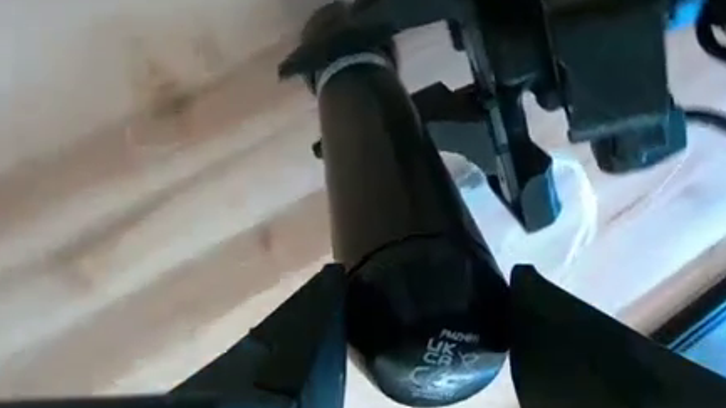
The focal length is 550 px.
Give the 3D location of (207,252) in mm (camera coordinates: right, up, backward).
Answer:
(-88, -27, -312)

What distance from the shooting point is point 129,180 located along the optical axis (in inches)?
11.07

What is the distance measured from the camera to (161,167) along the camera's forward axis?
28.5cm

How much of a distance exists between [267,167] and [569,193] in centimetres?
23.7

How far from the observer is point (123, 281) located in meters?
0.299

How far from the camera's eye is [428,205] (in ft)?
0.374

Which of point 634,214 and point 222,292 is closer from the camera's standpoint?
point 222,292

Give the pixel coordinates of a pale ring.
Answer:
(337, 68)

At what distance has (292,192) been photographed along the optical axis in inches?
12.58

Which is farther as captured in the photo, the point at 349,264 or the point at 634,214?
the point at 634,214

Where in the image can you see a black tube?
(383,182)

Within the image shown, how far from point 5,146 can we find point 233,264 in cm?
12.7

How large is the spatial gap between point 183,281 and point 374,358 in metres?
0.241

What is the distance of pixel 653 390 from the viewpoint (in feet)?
0.195

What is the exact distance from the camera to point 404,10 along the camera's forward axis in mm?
208

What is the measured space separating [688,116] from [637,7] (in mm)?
342

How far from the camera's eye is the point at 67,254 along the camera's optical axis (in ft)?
0.925

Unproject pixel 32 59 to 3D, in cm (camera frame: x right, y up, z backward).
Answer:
(-14.6, 6.4, -24.6)
